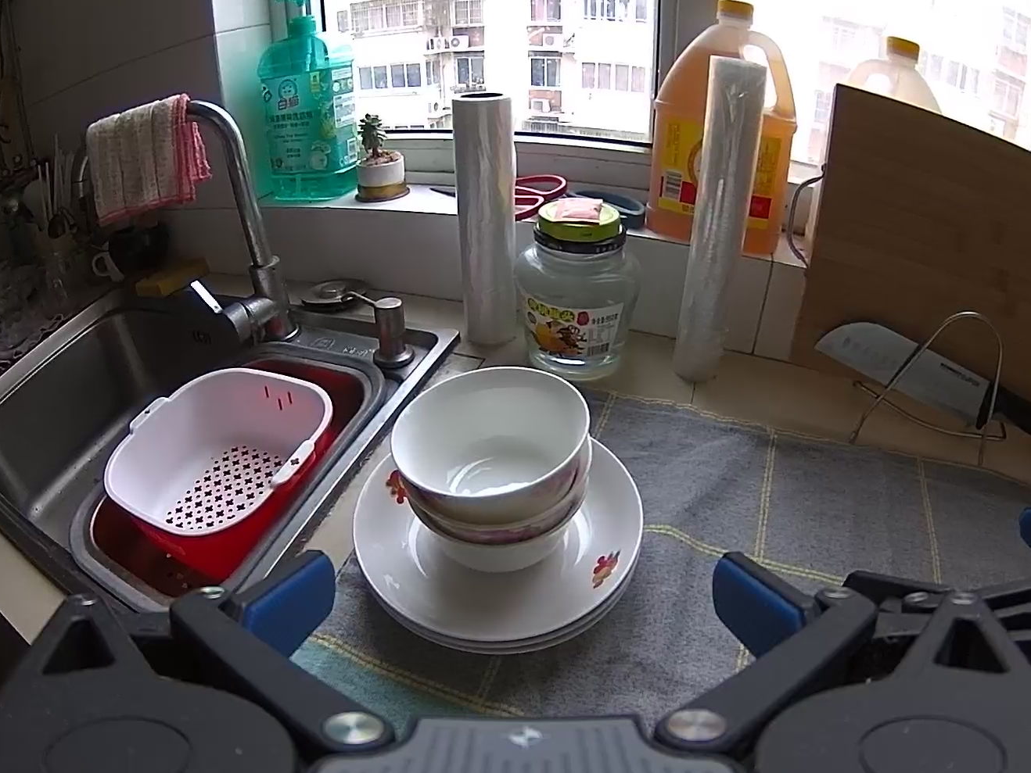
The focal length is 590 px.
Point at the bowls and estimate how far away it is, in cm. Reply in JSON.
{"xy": [493, 441], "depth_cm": 35.8}
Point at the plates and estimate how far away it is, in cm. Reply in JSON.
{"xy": [610, 567], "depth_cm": 34.2}
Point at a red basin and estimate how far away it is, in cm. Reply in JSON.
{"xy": [228, 544], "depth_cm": 39.3}
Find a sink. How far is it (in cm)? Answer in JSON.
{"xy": [47, 395], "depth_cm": 64.1}
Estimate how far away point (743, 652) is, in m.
0.33
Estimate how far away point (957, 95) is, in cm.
45.9
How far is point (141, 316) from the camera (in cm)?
73.8
